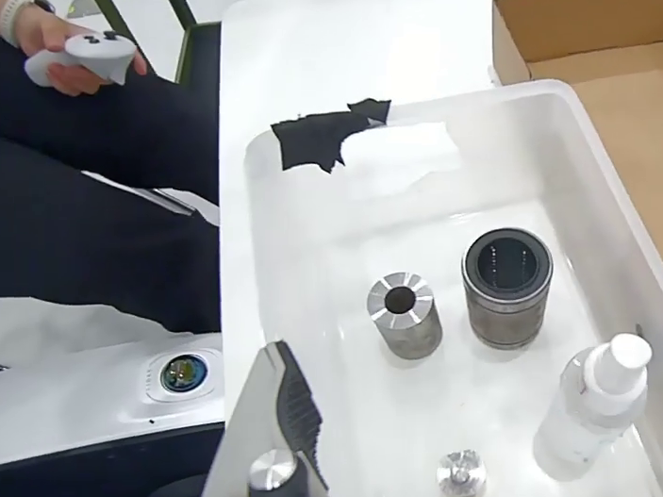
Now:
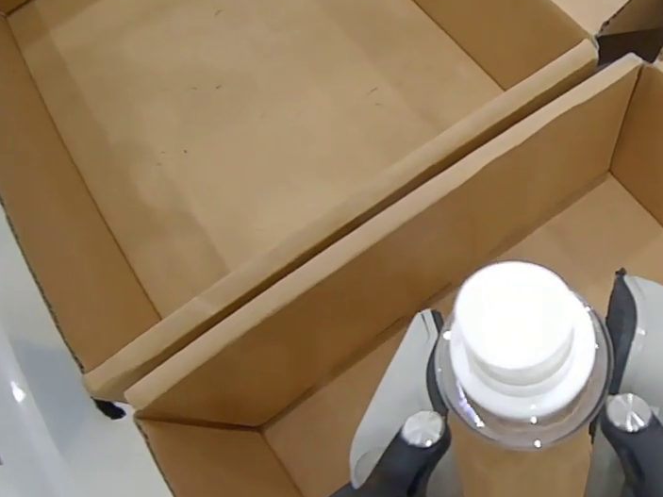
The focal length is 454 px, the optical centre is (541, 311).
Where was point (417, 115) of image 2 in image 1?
out of view
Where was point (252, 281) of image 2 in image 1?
out of view
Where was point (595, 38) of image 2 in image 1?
out of view
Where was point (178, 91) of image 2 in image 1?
[618, 165]
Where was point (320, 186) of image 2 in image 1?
out of view
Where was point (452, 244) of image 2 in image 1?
out of view
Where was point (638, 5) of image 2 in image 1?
out of view
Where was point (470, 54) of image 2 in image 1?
out of view
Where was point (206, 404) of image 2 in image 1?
out of view
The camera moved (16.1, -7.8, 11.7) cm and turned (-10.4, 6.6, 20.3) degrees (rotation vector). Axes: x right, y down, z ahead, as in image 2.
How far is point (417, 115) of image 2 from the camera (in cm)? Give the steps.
Same point in image 1: out of view, so can't triangulate
Depth by eye ≈ 23.6 cm
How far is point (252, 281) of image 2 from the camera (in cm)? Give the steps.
Same point in image 1: out of view, so can't triangulate
Depth by eye ≈ 14.1 cm
